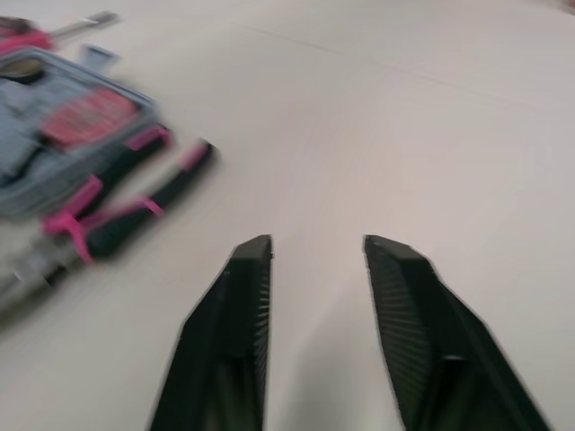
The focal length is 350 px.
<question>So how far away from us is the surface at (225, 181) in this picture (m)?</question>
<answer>Around 0.222 m.</answer>
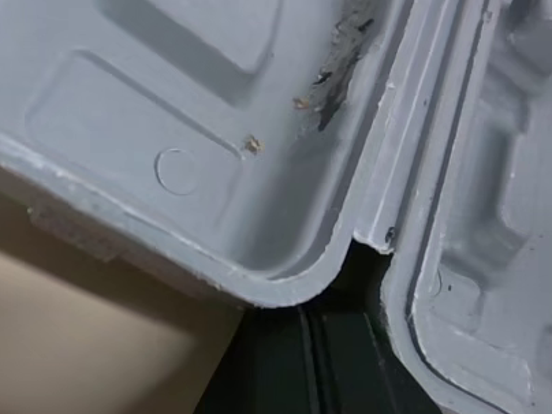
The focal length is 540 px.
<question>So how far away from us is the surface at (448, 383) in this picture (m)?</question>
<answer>Around 0.083 m.</answer>
